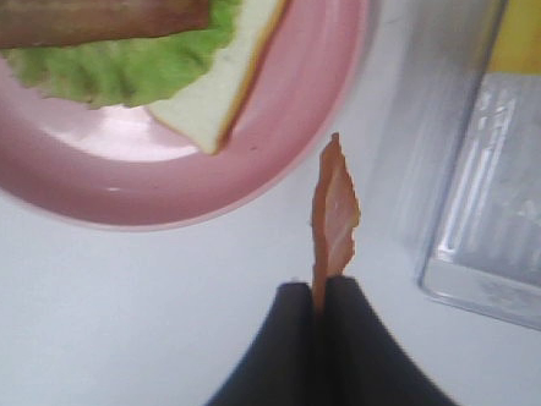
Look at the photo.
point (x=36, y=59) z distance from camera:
26 cm
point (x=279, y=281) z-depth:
31 cm
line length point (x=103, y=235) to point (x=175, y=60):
10 cm
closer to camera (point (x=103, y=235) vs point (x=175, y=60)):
Point (x=175, y=60)
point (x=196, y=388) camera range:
32 cm
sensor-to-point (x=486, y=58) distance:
24 cm
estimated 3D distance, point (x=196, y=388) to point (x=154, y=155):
12 cm
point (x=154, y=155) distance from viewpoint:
29 cm
